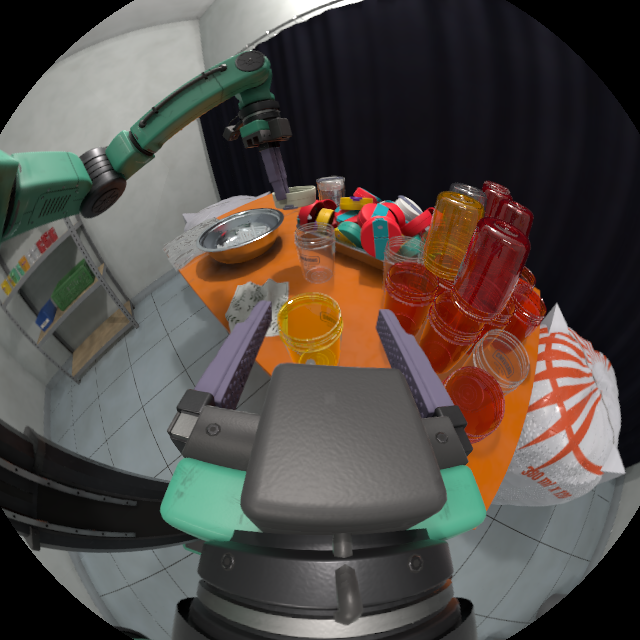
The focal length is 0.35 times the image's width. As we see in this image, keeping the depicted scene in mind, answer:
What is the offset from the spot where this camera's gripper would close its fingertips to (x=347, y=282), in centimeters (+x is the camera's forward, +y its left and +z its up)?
(29.0, -5.3, 7.4)

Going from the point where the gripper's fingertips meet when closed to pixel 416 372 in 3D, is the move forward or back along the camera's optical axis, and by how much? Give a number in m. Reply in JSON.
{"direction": "back", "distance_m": 0.069}

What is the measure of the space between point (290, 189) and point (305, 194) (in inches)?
3.12

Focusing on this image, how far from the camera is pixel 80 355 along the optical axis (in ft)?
3.874

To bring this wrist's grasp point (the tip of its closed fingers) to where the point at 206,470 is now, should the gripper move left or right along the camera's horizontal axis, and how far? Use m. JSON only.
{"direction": "left", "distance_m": 0.031}

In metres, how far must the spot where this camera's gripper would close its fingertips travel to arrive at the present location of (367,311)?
0.246

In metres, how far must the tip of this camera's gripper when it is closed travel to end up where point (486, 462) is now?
0.302

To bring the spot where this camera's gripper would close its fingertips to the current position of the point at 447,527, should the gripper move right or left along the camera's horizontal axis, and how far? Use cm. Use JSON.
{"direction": "right", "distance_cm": 2.5}

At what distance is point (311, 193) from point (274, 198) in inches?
2.74

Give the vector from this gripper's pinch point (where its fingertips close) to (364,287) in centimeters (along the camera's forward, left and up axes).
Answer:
(27.5, -8.7, 6.2)

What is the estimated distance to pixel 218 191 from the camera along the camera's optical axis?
5.557ft

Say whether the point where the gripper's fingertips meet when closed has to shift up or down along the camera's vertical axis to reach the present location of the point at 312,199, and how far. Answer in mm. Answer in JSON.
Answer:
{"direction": "up", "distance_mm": 220}

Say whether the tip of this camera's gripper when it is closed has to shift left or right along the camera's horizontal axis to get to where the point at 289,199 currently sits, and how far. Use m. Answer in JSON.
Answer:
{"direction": "left", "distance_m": 0.058}

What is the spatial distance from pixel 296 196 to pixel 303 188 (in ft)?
0.252

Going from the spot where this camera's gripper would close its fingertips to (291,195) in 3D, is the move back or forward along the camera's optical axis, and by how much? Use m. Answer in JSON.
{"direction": "forward", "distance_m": 0.180}

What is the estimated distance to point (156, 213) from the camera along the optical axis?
145.4 cm

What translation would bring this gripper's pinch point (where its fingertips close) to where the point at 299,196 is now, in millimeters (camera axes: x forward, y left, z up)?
(184, 40, 215)

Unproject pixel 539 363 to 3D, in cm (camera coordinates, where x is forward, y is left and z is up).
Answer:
(34.7, -53.4, -10.6)

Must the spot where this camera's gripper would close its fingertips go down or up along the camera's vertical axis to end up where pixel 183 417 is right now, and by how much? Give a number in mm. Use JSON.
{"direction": "down", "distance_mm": 38}

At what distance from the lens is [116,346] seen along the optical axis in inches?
53.12
